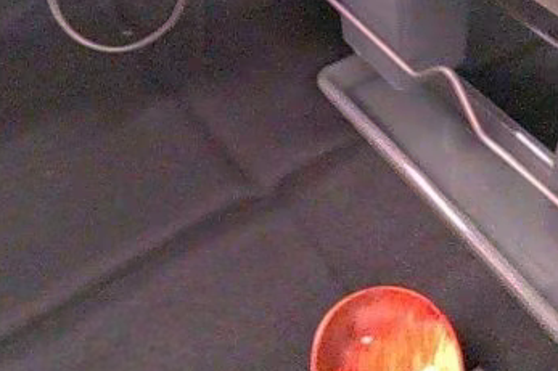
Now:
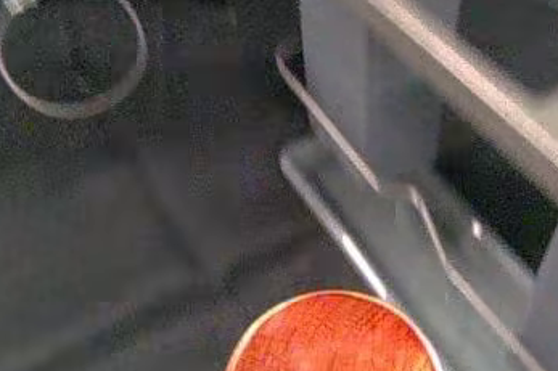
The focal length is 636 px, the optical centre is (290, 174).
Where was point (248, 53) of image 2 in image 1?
out of view
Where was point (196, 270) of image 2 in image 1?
[248, 183]
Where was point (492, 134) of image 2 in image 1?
out of view
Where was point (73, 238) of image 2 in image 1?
[132, 164]
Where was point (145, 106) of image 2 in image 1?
[189, 46]
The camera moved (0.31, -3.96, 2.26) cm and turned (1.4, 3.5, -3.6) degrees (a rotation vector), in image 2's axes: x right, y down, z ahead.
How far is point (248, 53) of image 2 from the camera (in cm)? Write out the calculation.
In image 1: out of view, so can't triangulate
Depth by eye ≈ 45.0 cm
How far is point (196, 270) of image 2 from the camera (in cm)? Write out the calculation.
In image 1: (248, 183)
Lens distortion: small
With the camera's turn undone = (248, 183) rotated by (-1.4, -3.5, 3.6) degrees = (208, 195)
Parallax in y = 195 - 270 = -75 px
Pixels from centre = 195 - 174 = 21 px
Depth = (focal length * move down - pixels from centre * move ahead) / parallax = (636 * (-3.96) - 21 * 2.26) / (-75) = (-2518.56 - 47.46) / (-75) = -2566.02 / (-75) = 34.2 cm
